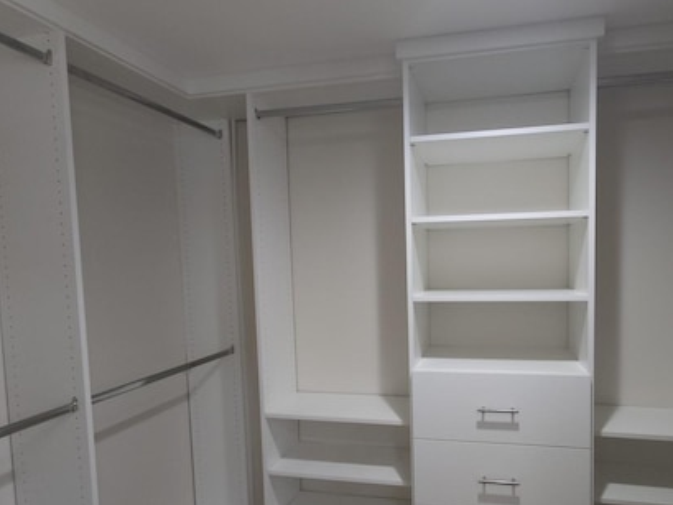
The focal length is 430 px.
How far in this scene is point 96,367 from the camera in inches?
75.3

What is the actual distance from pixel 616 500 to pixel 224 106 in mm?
2413

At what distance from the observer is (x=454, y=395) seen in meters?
1.54

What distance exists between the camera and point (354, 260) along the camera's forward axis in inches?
84.8

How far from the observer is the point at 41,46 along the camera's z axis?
5.25ft

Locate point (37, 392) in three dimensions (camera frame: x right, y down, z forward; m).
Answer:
(-0.98, 0.48, 1.59)

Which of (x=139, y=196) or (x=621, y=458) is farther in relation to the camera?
(x=139, y=196)

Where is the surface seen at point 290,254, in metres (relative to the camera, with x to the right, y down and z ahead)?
(-0.21, 0.02, 2.27)

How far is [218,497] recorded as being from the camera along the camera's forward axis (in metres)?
2.38

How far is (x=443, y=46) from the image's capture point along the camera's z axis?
1.61 meters

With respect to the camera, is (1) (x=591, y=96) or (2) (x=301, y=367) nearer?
(1) (x=591, y=96)

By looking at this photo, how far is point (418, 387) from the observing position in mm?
1589

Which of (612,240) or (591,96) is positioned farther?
(612,240)

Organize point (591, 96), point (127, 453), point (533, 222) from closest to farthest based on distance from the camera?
point (591, 96)
point (533, 222)
point (127, 453)

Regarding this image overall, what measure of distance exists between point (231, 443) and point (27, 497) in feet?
3.03

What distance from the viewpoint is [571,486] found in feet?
4.55

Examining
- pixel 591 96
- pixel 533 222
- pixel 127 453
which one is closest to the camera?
pixel 591 96

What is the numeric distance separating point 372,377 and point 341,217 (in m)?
0.81

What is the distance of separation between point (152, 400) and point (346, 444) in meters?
0.96

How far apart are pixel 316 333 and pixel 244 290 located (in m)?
0.48

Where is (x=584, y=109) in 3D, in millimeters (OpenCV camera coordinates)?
(916, -521, 1498)

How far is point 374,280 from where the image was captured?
2122 mm

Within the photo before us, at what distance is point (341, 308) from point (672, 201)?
1573 mm
